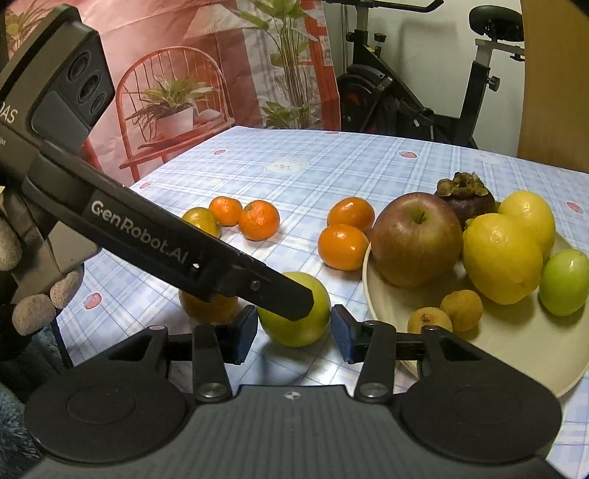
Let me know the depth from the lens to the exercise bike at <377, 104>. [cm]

Roughly 106.5 cm.

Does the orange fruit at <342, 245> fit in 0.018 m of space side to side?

No.

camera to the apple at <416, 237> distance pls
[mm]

Roughly 156 mm.

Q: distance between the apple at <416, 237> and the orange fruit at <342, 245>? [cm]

Roughly 6.2 cm.

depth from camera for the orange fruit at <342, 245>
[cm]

Roughly 20.5 cm.

